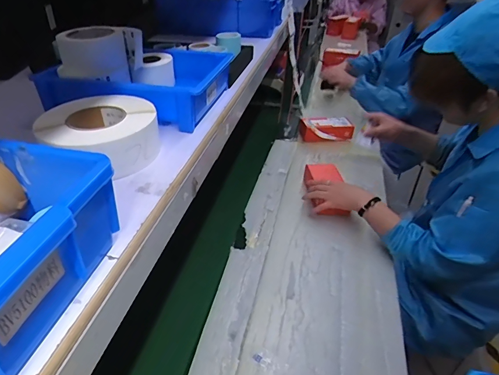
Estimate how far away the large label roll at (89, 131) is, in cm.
50.9
